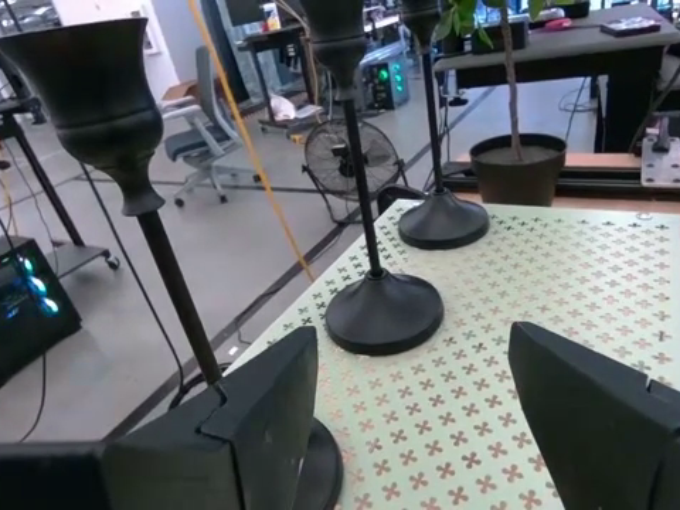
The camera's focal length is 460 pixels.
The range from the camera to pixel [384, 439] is 7.7 inches.
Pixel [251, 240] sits 107.1 inches from the camera.
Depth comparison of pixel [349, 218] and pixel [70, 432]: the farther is pixel [349, 218].
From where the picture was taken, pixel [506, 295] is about 10.4 inches away.
